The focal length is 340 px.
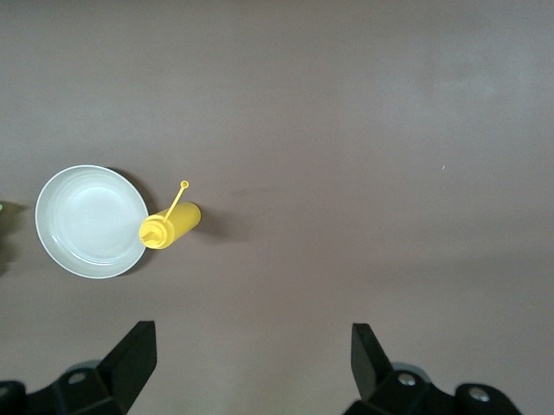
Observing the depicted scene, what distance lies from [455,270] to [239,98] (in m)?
0.471

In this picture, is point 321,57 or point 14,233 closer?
point 321,57

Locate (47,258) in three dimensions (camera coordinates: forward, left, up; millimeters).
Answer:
(602, 421, -91)

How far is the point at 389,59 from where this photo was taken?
0.528 m

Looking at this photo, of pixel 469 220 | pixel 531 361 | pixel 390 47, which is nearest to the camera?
pixel 390 47

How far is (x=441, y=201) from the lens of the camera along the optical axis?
562mm

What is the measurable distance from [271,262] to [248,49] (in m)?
0.354

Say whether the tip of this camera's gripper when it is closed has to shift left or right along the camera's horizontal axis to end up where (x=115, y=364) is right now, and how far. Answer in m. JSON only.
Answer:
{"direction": "left", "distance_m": 0.045}

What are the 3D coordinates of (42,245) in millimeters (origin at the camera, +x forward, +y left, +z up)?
(598, 426, -66)

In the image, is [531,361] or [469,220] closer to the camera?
[469,220]

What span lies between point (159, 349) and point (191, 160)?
359 mm

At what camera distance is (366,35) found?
0.523 meters

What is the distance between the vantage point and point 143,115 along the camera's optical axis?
555 millimetres

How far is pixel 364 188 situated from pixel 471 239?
0.674ft

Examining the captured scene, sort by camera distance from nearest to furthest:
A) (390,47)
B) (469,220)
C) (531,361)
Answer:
1. (390,47)
2. (469,220)
3. (531,361)

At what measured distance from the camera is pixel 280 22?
524 mm

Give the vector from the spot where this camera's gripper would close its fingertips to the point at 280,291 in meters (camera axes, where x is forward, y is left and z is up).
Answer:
(0.432, -0.012, -0.088)

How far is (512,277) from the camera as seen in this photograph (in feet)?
1.899

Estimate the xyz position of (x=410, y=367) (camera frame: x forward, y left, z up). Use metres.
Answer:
(0.612, -0.242, -0.293)

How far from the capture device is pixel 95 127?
0.561 meters

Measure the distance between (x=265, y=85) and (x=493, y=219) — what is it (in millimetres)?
444

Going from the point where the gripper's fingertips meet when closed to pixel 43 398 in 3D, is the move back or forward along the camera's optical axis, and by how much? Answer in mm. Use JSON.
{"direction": "back", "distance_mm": 61}

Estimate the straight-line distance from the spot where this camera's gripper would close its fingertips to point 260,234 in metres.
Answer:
0.417

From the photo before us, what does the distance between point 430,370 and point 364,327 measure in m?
0.589

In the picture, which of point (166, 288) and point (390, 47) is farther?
point (166, 288)

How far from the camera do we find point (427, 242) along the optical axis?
0.574 metres

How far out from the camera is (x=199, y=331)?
0.614 metres
